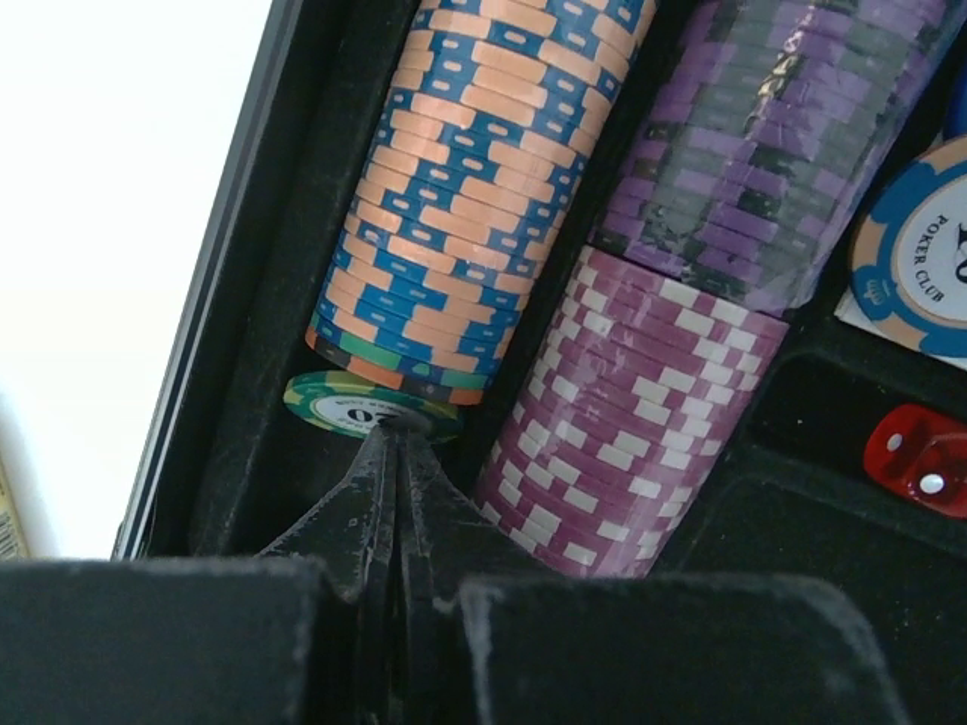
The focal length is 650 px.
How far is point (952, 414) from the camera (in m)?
0.128
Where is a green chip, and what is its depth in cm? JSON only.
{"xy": [355, 405], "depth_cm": 13.0}
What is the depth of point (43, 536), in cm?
20.1
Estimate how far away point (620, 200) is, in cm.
11.6
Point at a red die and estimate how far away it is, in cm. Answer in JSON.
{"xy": [942, 461], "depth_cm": 12.7}
